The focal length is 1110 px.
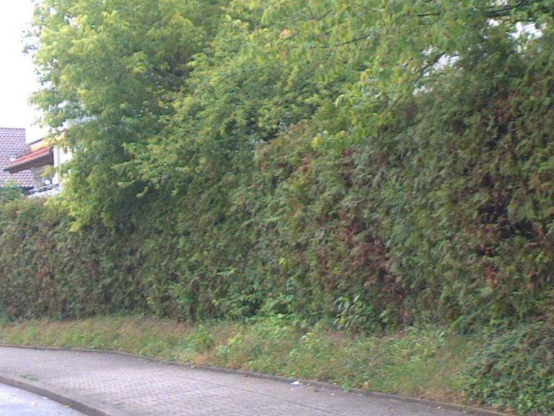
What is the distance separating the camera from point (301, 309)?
589 inches

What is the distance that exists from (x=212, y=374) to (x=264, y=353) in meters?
0.91

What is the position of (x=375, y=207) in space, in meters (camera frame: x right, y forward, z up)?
(1.10, 12.44, 0.00)

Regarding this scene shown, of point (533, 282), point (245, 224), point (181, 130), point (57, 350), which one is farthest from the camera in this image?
point (57, 350)

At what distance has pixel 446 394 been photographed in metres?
10.1

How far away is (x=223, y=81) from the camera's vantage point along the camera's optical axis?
16140mm

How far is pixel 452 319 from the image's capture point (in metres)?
11.4

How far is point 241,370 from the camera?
14688 mm

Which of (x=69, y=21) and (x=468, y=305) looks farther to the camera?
(x=69, y=21)

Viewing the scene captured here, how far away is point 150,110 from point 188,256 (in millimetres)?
3048

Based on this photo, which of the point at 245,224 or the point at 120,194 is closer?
the point at 245,224

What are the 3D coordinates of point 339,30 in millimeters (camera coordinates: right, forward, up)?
(588, 10650, 1592)

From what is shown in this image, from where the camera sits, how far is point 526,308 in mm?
9570

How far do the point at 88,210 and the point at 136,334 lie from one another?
2.66m

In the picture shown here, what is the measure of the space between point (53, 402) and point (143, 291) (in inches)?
276

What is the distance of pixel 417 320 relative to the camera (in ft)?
40.3

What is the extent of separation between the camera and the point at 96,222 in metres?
22.2

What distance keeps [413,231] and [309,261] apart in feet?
9.39

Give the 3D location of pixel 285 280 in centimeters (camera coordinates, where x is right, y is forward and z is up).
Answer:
(11, 1541, -95)

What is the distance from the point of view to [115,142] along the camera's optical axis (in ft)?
62.3

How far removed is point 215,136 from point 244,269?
2003mm

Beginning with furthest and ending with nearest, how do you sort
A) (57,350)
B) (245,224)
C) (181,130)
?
1. (57,350)
2. (181,130)
3. (245,224)
